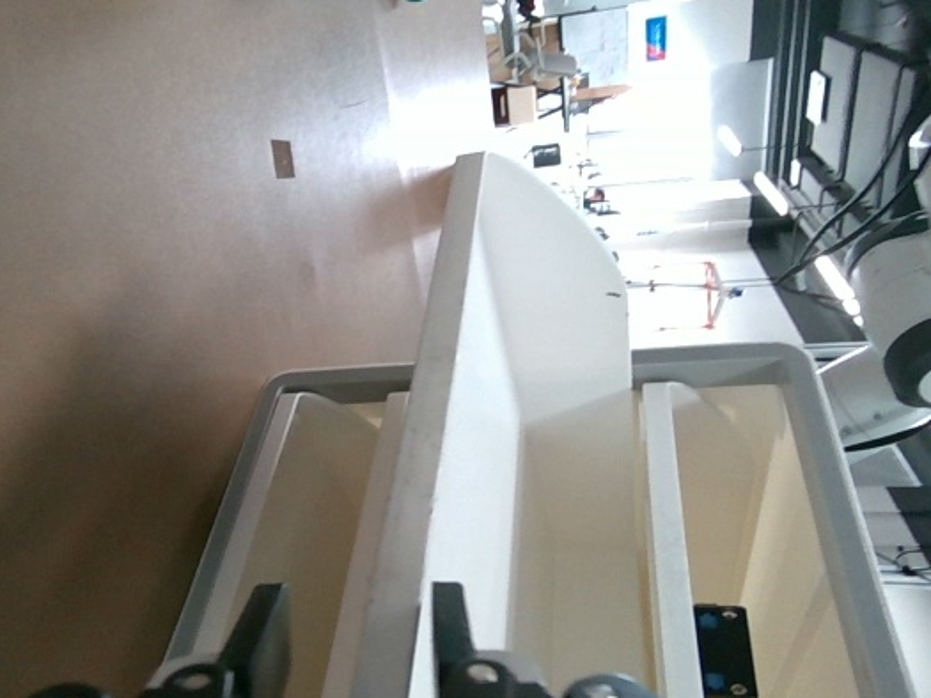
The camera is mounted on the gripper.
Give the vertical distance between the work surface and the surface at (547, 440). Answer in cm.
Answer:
16.3
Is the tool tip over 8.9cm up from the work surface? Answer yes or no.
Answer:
yes
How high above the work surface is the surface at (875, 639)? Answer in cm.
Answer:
28.4
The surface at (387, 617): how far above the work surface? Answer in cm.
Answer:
14.2
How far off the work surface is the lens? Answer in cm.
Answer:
18.9
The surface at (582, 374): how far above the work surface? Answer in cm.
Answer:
18.3
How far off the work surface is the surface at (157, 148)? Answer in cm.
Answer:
0.0
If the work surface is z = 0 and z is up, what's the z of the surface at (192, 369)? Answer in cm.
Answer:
0.0
